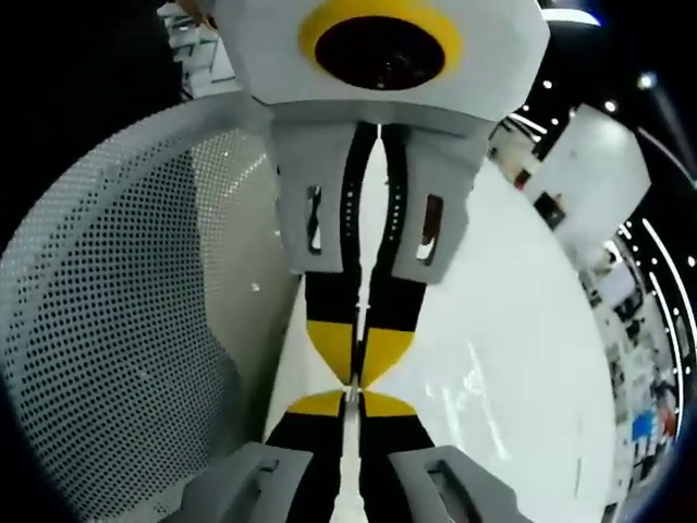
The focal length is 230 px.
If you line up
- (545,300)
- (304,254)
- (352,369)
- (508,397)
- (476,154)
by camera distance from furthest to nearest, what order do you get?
(545,300)
(508,397)
(352,369)
(304,254)
(476,154)

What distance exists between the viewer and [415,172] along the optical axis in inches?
2.75

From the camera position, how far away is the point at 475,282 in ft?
0.96

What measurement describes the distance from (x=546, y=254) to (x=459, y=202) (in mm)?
730

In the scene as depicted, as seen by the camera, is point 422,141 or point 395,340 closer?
point 422,141

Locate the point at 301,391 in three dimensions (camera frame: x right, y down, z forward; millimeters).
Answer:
(-36, 88, 155)

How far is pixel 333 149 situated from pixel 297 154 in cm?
1.3

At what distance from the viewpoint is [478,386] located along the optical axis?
7.98 inches

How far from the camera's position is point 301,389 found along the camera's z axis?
0.16m

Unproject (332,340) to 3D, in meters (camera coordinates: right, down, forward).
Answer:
(-0.008, 0.031, 0.107)

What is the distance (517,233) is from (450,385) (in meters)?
0.50

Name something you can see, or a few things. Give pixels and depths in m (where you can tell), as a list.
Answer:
- bag (353, 394)
- shiny white table (490, 360): 0.227 m

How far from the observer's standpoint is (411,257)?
0.287ft

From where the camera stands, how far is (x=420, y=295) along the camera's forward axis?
0.307 ft

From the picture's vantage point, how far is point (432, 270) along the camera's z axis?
0.09 meters

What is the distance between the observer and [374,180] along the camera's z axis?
36.0 cm

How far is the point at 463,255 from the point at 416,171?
0.29m

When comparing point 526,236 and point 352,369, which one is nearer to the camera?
point 352,369
